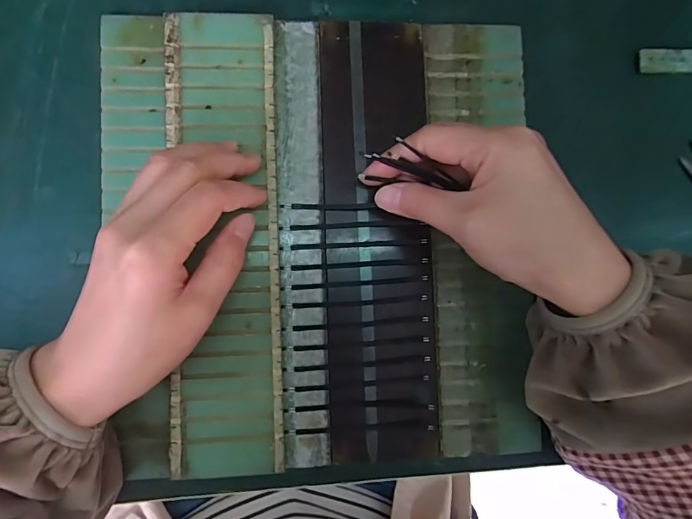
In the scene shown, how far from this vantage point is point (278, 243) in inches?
9.90

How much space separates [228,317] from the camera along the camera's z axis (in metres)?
0.241

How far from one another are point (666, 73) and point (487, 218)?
199mm

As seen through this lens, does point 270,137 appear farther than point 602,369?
Yes

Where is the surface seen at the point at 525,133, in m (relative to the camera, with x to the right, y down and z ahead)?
(0.079, -0.056, 0.202)

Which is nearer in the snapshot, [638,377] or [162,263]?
[162,263]

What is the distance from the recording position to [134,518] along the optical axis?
35.1cm

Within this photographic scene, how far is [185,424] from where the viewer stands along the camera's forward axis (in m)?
0.234

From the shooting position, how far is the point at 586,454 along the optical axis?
0.817 ft

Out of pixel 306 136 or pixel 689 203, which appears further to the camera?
pixel 689 203

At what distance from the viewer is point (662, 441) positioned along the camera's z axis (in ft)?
0.734

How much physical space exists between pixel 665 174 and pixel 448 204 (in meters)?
0.189

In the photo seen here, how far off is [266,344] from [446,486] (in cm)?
27.4

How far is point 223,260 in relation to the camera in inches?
8.17

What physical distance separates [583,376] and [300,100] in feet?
0.696

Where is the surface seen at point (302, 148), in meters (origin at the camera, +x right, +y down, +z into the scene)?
(-0.027, -0.067, 0.260)

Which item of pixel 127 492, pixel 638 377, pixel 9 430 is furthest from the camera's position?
pixel 127 492

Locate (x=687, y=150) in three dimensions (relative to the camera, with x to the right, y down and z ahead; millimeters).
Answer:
(223, -72, 309)

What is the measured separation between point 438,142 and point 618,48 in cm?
17.6

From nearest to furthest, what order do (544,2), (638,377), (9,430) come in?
(9,430), (638,377), (544,2)

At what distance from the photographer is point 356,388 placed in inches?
10.22

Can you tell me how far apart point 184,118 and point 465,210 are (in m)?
0.165

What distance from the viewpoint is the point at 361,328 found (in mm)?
262
